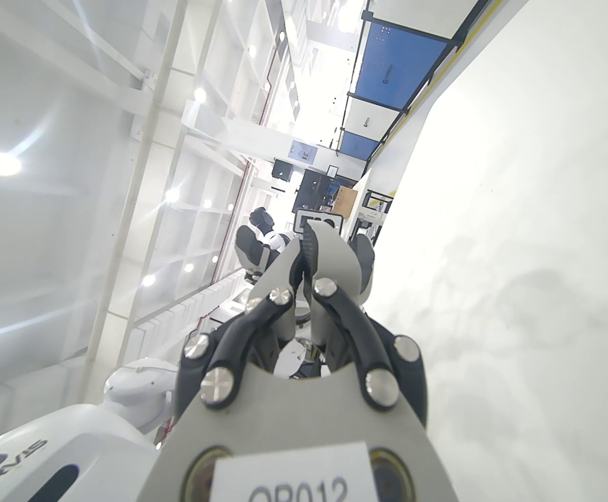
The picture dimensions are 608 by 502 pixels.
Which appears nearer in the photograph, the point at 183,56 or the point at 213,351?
the point at 213,351

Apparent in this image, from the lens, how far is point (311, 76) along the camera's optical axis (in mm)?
5384

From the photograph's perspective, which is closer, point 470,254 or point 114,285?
point 470,254

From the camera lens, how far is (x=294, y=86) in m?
5.493

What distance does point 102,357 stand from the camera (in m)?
3.081

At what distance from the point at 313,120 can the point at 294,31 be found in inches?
71.92

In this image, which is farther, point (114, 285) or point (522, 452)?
point (114, 285)

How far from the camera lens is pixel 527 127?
23.3 centimetres

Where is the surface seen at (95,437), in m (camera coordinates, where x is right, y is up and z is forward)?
(-0.304, -0.281, 0.298)

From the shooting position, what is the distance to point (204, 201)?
480.8 centimetres

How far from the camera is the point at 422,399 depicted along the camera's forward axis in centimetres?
6.3

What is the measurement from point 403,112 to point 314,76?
10.878ft

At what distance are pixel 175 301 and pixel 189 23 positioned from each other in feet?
16.921

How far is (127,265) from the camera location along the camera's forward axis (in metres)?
3.131

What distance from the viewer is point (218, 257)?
564.5 centimetres

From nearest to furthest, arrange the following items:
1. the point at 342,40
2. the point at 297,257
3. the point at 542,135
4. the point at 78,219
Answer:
1. the point at 297,257
2. the point at 542,135
3. the point at 78,219
4. the point at 342,40

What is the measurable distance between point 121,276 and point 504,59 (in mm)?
4212

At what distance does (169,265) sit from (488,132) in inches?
190.53

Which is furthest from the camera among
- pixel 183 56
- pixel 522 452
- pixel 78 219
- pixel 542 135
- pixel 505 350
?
pixel 183 56

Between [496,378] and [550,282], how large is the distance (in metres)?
0.089

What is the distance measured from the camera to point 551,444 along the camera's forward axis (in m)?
0.129

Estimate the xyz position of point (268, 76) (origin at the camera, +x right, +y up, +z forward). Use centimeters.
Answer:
(-97.8, 416.7, 538.3)

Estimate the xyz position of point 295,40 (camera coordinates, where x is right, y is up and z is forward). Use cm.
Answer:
(-27.0, 461.2, 488.2)
